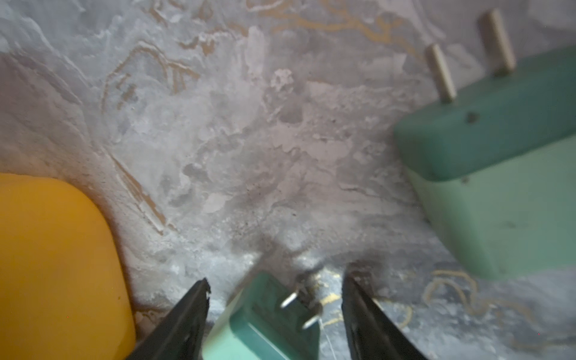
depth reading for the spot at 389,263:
8.7 cm
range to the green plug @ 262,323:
8.1 cm
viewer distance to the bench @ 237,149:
9.3 cm
